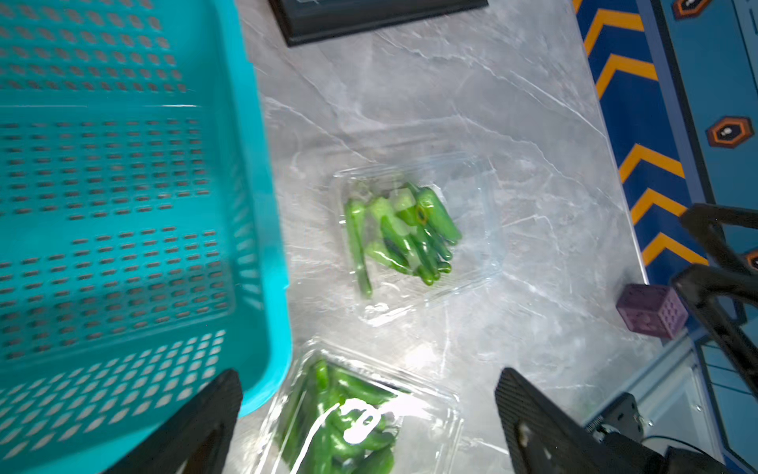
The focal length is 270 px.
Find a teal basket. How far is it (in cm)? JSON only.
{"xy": [143, 270], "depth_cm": 22.7}
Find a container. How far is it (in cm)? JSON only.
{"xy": [419, 413], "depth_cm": 30.5}
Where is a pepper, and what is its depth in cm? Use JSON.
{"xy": [353, 208], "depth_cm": 25.3}
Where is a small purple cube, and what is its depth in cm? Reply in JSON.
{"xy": [651, 308], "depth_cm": 40.4}
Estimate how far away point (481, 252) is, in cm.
35.5
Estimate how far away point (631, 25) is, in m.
0.472
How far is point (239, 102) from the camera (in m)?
0.171
